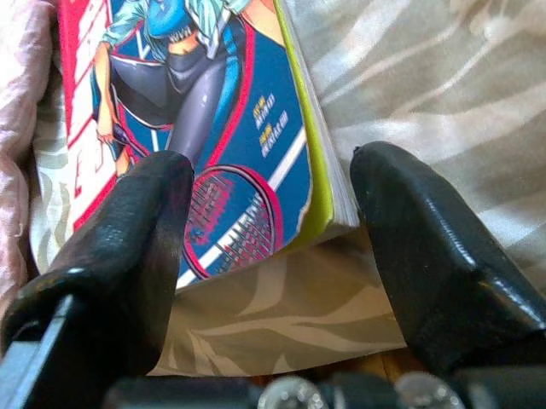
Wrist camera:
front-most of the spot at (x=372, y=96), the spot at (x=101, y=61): The spot at (x=372, y=96)
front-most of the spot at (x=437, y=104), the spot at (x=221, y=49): The spot at (x=437, y=104)
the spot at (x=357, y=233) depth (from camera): 10.6 centimetres
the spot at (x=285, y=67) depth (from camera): 11.6 centimetres
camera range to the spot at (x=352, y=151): 11.0 centimetres
